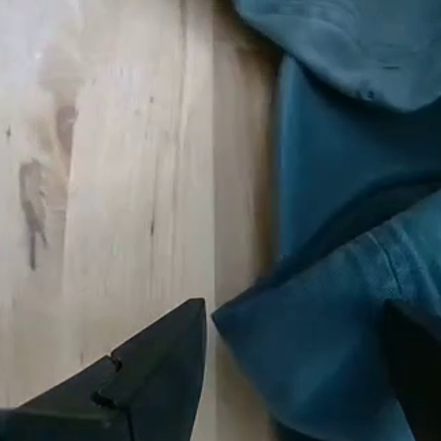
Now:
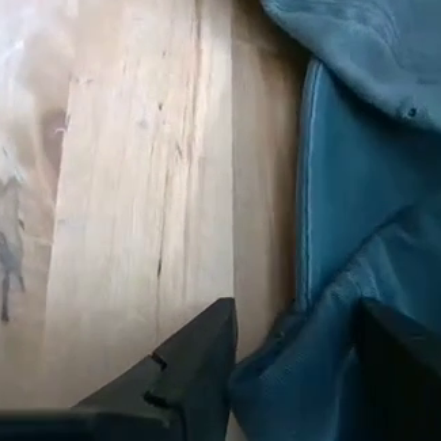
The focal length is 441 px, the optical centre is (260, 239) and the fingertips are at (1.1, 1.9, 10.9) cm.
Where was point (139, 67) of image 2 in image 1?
[133, 68]
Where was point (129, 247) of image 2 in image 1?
[127, 214]
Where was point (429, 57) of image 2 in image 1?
[392, 46]
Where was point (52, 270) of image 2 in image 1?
[67, 231]
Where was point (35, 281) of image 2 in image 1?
[55, 239]
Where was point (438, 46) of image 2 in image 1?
[401, 36]
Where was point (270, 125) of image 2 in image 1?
[248, 113]
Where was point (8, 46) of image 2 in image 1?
[30, 57]
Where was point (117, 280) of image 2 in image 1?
[118, 240]
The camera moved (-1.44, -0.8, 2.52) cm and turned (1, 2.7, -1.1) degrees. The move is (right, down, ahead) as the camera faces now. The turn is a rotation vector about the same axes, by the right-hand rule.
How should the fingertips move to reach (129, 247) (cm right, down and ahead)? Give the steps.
Same point in image 1: (127, 214)
Lens distortion: small
Without the rotation = (127, 214) rotated by (-1, -2.7, 1.1) degrees = (105, 219)
Disparity in y = 219 − 247 = -28 px
Pixels from centre = 219 − 239 = -20 px
Depth = (focal length × move down − pixels from centre × move ahead) ÷ disparity = (441 × (-0.8) − (-20) × 2.52) ÷ (-28) = (-352.8 − (-50.4)) ÷ (-28) = -302.4 ÷ (-28) = 10.8 cm
Right of the camera = (x − centre x) × depth ÷ focal length = (129 − 260) × 10.8 ÷ 441 = -3.2 cm
Down from the camera = (y − centre y) × depth ÷ focal length = (247 − 239) × 10.8 ÷ 441 = 0.2 cm
From the fingertips = (right, down, depth) − fingertips = (-3.2, 0.2, 10.8) − (1.1, 1.9, 10.9) = (-4.3, -1.7, -0.1) cm
Would closing now pinch that exact spot? maybe
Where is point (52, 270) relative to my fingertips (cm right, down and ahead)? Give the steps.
Same point in image 1: (67, 231)
Lens distortion: small
Without the rotation = (67, 231) rotated by (-1, -2.7, 1.1) degrees = (42, 235)
Disparity in y = 235 − 270 = -35 px
Pixels from centre = 235 − 239 = -4 px
Depth = (focal length × move down − pixels from centre × move ahead) ÷ disparity = (441 × (-0.8) − (-4) × 2.52) ÷ (-35) = (-352.8 − (-10.08)) ÷ (-35) = -342.72 ÷ (-35) = 9.8 cm
Right of the camera = (x − centre x) × depth ÷ focal length = (52 − 260) × 9.8 ÷ 441 = -4.6 cm
Down from the camera = (y − centre y) × depth ÷ focal length = (270 − 239) × 9.8 ÷ 441 = 0.7 cm
From the fingertips = (right, down, depth) − fingertips = (-4.6, 0.7, 9.8) − (1.1, 1.9, 10.9) = (-5.7, -1.2, -1.1) cm
Would closing now pinch that exact spot? no
